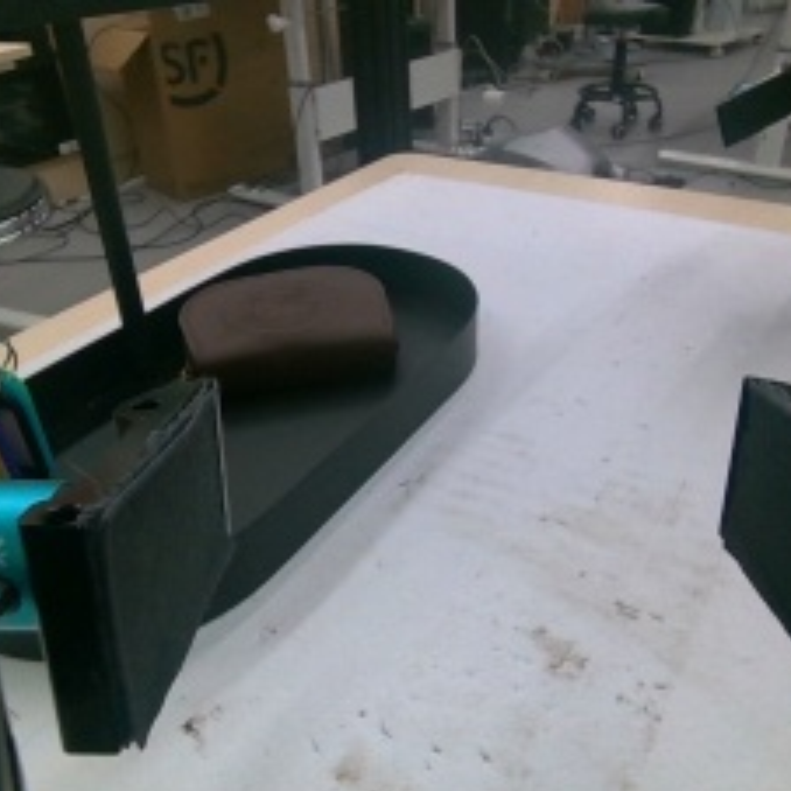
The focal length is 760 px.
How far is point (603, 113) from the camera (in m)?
3.206
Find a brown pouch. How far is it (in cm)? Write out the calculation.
Location: (288, 327)
Endpoints: (186, 345), (391, 316)
Size in the image = √((391 − 186)² + (345 − 316)²) = 207 px
True size ≈ 10.1 cm
Distance = focal length × true size / size in the image = 760 × 10.1 / 207 = 37.1 cm
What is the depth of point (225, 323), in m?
0.381
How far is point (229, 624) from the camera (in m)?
0.261
